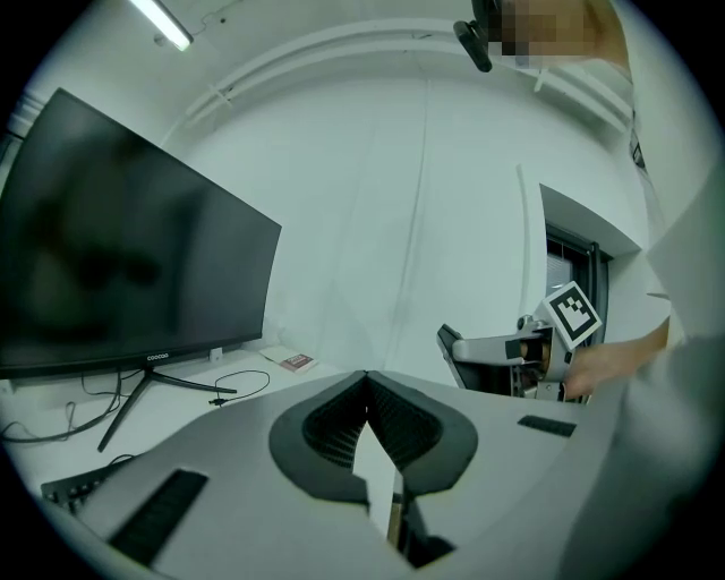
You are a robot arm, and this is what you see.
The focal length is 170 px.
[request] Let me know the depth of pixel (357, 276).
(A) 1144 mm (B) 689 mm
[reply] B
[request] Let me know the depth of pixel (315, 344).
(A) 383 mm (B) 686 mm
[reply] B
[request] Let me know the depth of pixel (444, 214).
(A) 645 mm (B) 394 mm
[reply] A
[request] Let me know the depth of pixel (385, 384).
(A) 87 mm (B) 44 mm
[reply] A
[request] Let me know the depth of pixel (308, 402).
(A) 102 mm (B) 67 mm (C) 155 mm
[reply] B
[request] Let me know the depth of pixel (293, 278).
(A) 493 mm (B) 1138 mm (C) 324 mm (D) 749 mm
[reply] D
